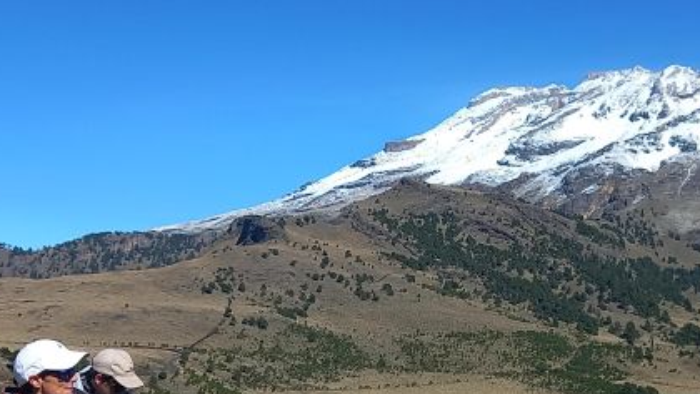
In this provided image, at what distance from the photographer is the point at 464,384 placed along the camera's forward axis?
78.2 meters

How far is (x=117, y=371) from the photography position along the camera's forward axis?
5.73 meters

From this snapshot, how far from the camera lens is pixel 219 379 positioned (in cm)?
7280

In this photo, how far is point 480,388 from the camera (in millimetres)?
75269
